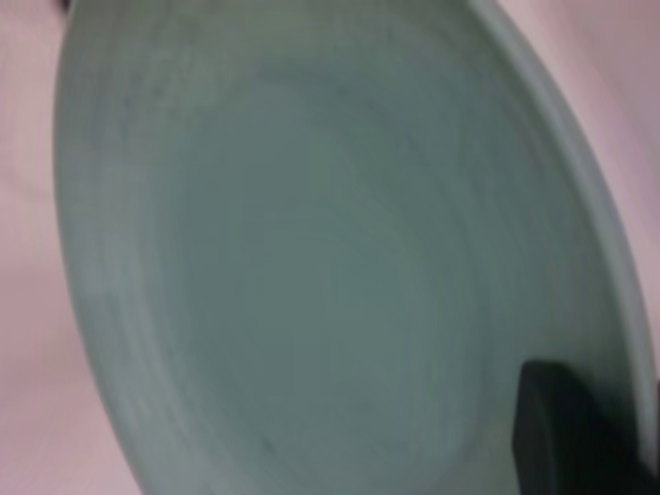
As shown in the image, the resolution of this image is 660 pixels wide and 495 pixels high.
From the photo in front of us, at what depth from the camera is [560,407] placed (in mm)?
104

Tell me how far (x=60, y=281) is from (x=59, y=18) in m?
0.206

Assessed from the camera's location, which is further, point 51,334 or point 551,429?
point 51,334

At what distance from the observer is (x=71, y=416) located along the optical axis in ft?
1.158

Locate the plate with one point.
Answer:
(309, 258)

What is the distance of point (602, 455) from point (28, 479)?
1.077 ft

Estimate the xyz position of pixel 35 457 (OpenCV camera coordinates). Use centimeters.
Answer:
(-15.6, 11.1, 34.2)

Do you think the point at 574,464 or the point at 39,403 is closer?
the point at 574,464

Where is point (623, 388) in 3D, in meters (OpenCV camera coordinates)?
(0.054, 0.025, 0.115)

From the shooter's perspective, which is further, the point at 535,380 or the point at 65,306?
the point at 65,306

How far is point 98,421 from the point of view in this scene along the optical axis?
0.354 metres

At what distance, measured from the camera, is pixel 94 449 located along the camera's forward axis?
0.348m

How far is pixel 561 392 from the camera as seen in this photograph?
109 mm

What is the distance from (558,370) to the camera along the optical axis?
12.1 cm

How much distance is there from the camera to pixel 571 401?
107mm

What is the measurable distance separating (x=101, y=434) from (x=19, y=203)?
0.156 metres

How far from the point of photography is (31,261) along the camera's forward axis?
1.261 ft
